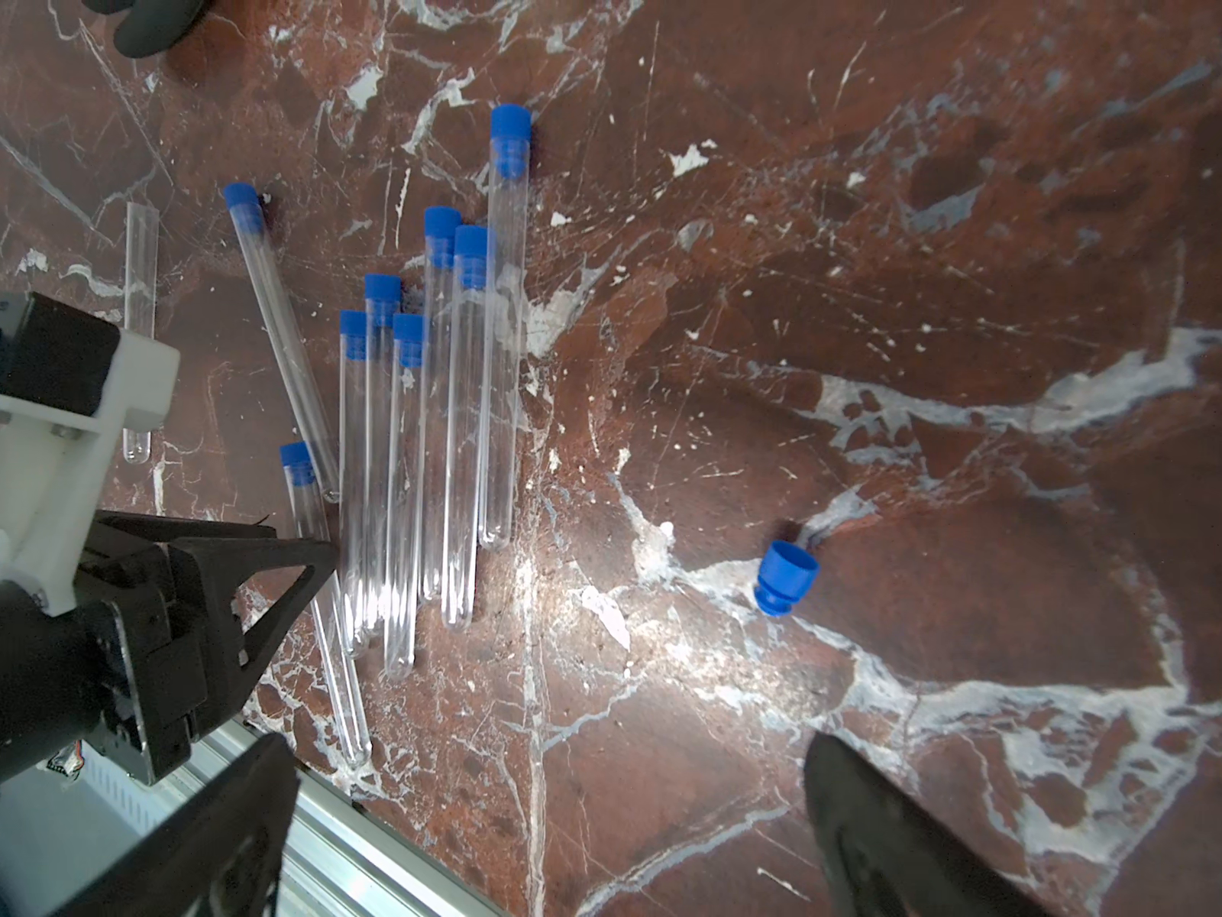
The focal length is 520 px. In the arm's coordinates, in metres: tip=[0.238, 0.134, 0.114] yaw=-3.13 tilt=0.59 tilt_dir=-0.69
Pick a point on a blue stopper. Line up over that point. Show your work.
Blue stopper: pixel (788, 568)
Where the gripper would land: (680, 581)
Offset right in the picture ≈ 0.036 m
Offset up in the picture ≈ 0.014 m
Picture right, in the arm's axes = (cos(yaw), sin(yaw)) = (cos(-3.13), sin(-3.13)) = (-1.000, -0.012)
Picture up, in the arm's axes = (-sin(yaw), cos(yaw)) = (0.012, -1.000)
Move = offset right * picture right + offset up * picture up = 0.036 * (-1.000, -0.012) + 0.014 * (0.012, -1.000) = (-0.036, -0.014) m
Goal = tip + move = (0.238, 0.134) + (-0.036, -0.014) = (0.202, 0.120) m
Length of the move = sqrt((-0.036)^2 + (-0.014)^2) = 0.039 m
Lined up before the move (within 0.02 m)? 0.039 >= 0.02, so no
